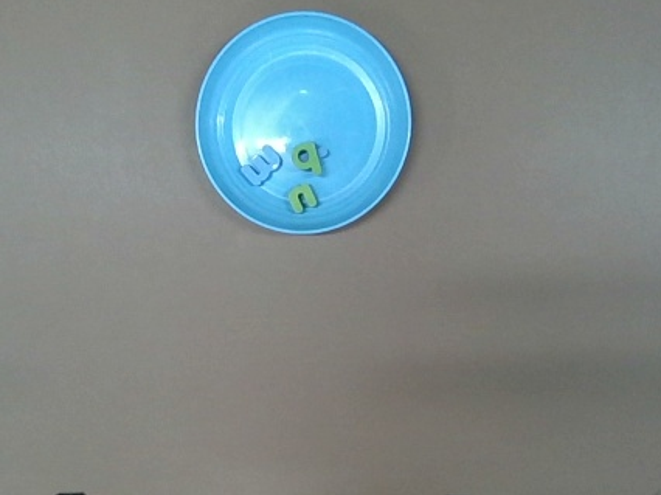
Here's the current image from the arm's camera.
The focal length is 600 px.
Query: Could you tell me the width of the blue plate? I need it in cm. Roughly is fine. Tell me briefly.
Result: Probably around 20 cm.
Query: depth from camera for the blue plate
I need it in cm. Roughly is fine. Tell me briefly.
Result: Somewhere near 57 cm.
